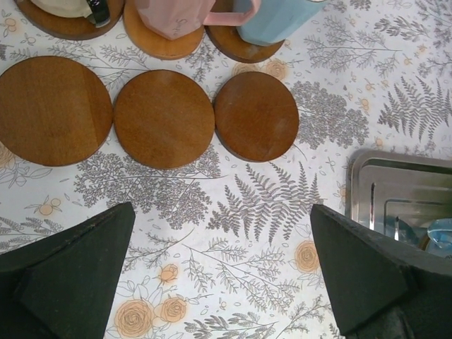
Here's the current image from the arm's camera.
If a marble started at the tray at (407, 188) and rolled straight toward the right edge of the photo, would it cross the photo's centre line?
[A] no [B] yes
A
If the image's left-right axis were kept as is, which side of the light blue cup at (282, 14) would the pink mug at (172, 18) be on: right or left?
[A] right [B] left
B
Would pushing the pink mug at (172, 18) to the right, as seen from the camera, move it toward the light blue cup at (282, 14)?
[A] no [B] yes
B
